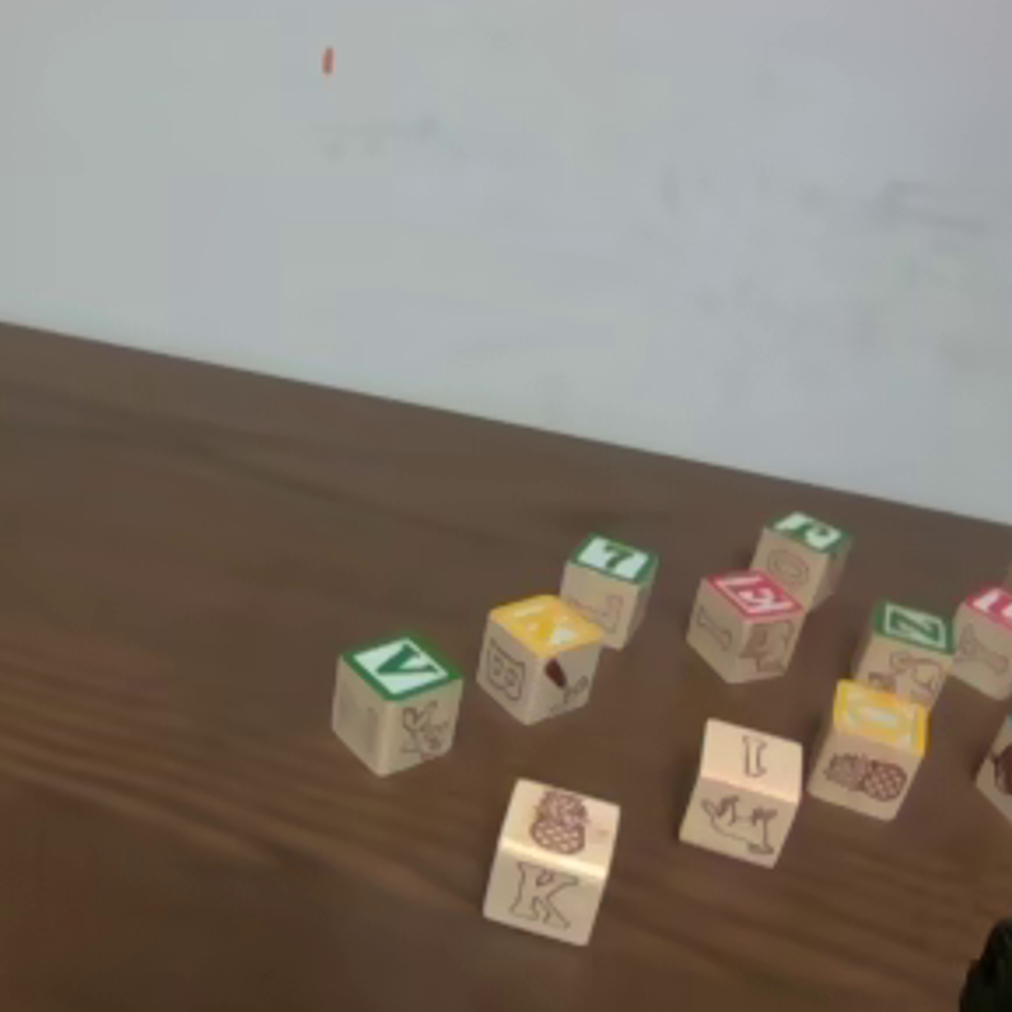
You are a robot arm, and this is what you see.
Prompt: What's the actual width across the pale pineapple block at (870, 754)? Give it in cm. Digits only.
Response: 3.0

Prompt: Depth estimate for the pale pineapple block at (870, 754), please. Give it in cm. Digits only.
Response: 36.7

